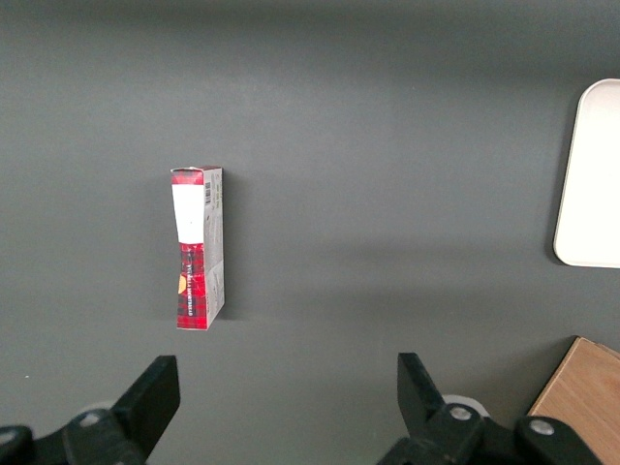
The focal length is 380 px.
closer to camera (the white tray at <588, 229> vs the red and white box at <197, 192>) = red and white box
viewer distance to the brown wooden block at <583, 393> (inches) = 21.3
